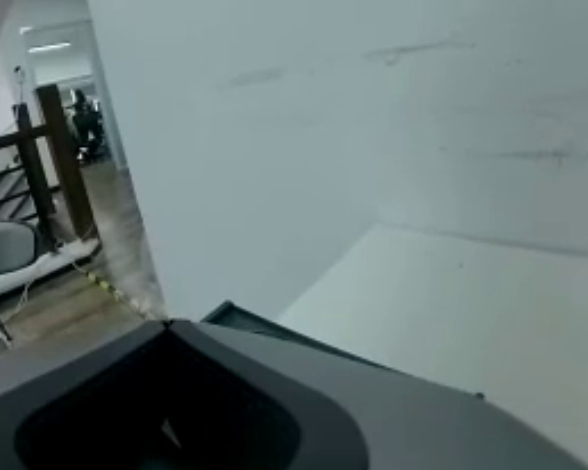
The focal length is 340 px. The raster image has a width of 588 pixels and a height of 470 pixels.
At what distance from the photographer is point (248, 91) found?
0.673 meters

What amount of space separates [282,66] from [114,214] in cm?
271.1

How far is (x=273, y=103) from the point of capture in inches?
25.68

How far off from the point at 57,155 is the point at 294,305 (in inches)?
83.69

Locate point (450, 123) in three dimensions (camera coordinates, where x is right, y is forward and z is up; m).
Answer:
(0.234, 0.493, 0.150)

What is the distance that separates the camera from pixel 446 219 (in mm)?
566

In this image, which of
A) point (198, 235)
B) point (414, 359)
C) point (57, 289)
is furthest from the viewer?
point (57, 289)

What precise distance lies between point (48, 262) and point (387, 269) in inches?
85.90

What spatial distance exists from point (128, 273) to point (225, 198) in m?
1.428

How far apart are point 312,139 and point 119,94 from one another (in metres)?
0.762

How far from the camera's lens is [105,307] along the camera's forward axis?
1.685 m

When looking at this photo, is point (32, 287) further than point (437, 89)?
Yes

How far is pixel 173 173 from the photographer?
978mm

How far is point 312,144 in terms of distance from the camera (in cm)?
64.9

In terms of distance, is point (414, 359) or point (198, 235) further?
point (198, 235)

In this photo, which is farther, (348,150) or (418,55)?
(348,150)

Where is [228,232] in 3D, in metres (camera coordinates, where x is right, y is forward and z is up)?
(-0.176, 0.935, 0.004)

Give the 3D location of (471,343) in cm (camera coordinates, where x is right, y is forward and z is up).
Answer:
(19.7, 39.0, -12.2)

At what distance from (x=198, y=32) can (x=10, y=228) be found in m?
0.714

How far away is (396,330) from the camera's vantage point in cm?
42.7

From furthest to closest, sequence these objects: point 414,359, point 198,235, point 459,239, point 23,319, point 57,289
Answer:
point 57,289
point 23,319
point 198,235
point 459,239
point 414,359

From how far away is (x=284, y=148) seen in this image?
0.693 meters

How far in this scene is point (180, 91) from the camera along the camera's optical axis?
0.795 meters
